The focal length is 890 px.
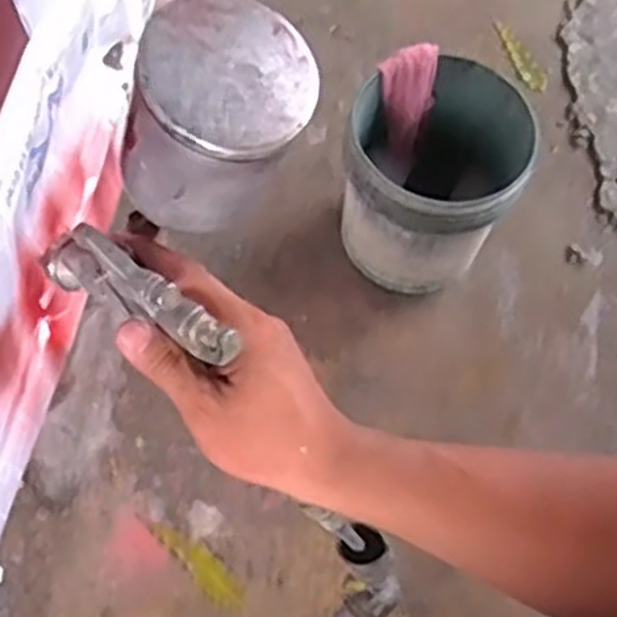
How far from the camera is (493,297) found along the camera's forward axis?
173.1cm

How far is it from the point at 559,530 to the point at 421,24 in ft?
6.15

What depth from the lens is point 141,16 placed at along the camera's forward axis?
1.43 metres

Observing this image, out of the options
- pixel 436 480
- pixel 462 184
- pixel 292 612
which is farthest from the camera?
pixel 462 184

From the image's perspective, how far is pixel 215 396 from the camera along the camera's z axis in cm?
42.1

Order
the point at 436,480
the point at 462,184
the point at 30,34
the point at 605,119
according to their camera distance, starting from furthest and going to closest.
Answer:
the point at 605,119 > the point at 462,184 > the point at 30,34 > the point at 436,480

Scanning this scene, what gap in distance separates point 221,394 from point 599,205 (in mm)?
1607

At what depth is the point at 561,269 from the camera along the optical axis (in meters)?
1.80

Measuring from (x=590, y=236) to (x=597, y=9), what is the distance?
647 mm

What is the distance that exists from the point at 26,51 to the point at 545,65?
1340 millimetres

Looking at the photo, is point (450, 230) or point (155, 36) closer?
point (155, 36)

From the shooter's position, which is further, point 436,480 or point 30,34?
point 30,34

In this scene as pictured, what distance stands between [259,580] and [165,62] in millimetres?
1236

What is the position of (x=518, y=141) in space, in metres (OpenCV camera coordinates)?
(0.353, -0.280, 1.519)

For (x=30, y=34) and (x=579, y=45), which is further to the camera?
(x=579, y=45)

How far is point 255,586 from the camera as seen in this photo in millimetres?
1461

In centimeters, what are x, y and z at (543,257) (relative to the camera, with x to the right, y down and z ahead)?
(47.1, -10.2, 180.2)

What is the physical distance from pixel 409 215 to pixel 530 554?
3.502ft

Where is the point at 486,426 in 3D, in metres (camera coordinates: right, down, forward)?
(0.319, 0.213, 1.601)

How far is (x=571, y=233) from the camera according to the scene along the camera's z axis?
72.19 inches

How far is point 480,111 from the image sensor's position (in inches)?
60.94

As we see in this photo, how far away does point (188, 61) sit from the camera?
1.222ft

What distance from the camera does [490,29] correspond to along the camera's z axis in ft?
6.88
